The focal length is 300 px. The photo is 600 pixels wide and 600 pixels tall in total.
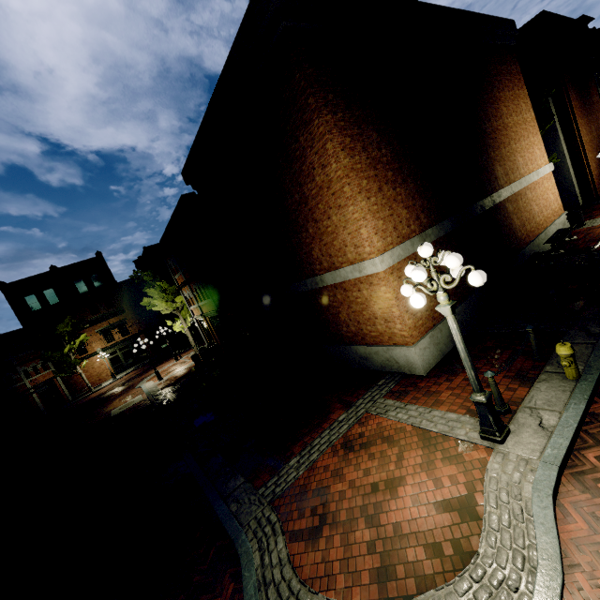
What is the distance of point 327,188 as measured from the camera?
27.1ft

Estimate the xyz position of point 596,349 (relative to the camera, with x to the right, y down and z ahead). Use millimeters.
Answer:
(6278, 1041, 6348)

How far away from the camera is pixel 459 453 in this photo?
537 cm

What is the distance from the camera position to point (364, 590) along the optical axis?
407cm

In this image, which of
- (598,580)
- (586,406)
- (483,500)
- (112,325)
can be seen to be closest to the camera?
(598,580)

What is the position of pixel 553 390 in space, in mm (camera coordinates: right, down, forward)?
(4900, 1748, 5797)

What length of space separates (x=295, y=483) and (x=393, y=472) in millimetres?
2123

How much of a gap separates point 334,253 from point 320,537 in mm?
6828

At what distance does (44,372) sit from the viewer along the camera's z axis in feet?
111

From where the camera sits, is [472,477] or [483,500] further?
[472,477]

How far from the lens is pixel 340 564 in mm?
4523

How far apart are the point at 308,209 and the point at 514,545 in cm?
834

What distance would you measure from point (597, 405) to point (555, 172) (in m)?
21.5

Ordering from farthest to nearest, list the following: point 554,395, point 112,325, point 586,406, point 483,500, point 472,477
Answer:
point 112,325 → point 554,395 → point 586,406 → point 472,477 → point 483,500

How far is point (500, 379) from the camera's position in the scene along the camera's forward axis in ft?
22.3

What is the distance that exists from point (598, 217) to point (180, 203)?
72.0ft

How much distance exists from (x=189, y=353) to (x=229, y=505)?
2531cm

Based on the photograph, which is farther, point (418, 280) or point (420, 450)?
point (420, 450)

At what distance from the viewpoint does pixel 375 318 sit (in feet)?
29.4

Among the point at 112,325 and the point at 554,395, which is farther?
the point at 112,325

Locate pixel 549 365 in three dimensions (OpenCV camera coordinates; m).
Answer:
(5.42, 1.41, 6.51)

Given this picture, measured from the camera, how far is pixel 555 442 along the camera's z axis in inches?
187

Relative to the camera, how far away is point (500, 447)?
5.11m
